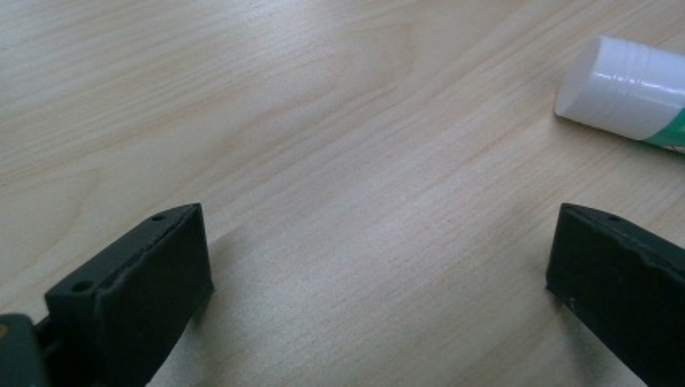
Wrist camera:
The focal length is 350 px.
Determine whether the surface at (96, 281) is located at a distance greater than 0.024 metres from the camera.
Yes.
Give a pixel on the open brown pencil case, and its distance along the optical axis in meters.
No open brown pencil case in this image.
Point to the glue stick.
(627, 92)
